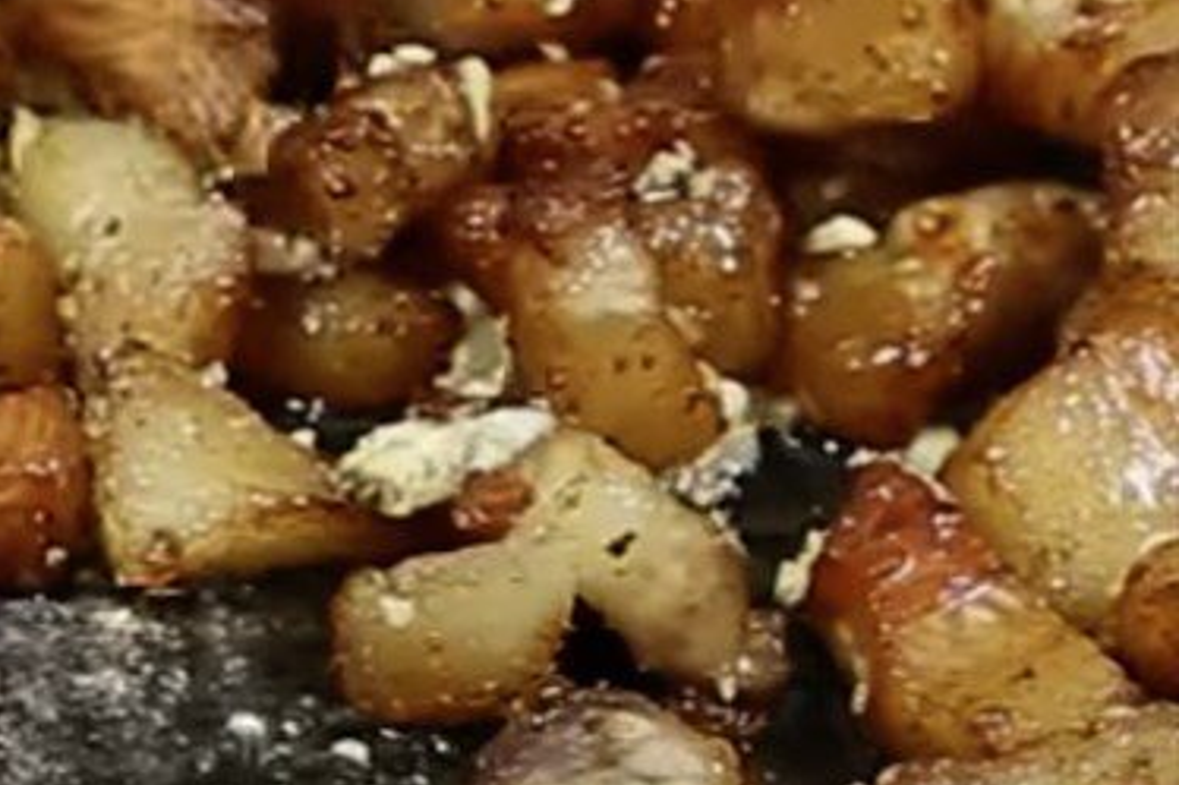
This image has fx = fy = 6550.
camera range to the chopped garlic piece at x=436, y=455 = 0.64 m
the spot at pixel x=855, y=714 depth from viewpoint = 0.62 m
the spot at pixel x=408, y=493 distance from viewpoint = 0.63 m
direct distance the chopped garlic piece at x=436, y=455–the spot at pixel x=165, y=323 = 0.03 m
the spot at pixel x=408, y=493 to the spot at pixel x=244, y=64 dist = 0.06 m
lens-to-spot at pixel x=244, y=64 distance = 0.67 m
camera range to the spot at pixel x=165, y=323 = 0.64 m
